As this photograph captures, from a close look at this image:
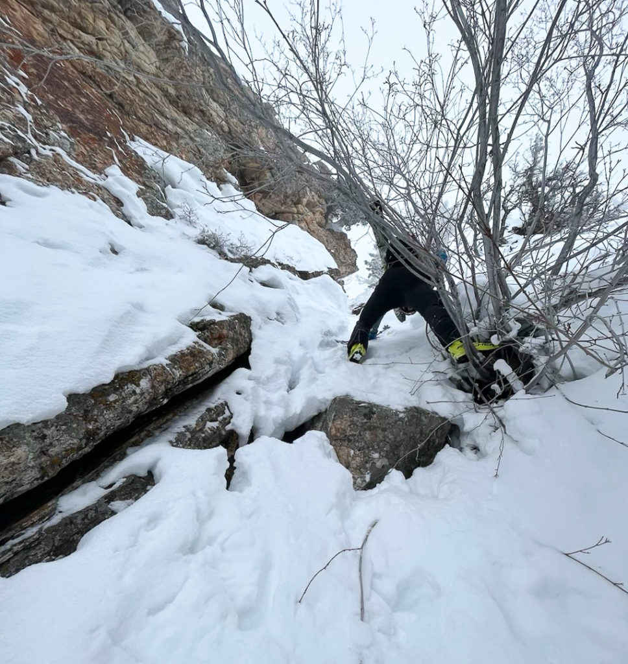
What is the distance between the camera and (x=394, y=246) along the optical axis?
217cm

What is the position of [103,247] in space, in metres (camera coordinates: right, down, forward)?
(-1.84, -0.74, 2.71)

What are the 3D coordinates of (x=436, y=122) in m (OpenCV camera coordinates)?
(0.76, -1.30, 1.92)

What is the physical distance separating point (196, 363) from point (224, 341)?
16.0 inches

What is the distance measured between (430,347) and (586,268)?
5.39 feet

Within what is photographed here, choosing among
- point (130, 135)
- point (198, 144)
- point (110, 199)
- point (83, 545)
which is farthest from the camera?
point (130, 135)

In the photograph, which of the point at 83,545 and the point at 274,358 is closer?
the point at 83,545

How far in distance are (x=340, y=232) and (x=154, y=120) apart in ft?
22.1

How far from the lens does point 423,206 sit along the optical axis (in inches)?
68.5

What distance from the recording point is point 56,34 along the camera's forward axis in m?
5.29

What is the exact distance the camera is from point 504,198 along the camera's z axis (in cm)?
230

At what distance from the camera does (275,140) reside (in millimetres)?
2293

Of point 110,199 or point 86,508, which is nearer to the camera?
point 86,508

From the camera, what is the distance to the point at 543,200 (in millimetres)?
2037

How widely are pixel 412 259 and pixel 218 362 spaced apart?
162 centimetres

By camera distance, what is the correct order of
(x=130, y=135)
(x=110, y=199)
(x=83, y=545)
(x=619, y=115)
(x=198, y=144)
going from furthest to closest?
(x=130, y=135)
(x=110, y=199)
(x=198, y=144)
(x=619, y=115)
(x=83, y=545)

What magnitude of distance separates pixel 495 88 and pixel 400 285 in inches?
65.7

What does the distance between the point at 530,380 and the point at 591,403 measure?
0.41 metres

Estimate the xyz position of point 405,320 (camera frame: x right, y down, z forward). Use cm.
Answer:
(134, -17, 457)

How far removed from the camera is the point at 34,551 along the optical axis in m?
1.33

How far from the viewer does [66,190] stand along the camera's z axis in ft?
10.4

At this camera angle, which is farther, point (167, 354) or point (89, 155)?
point (89, 155)

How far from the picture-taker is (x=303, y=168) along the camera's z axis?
195cm
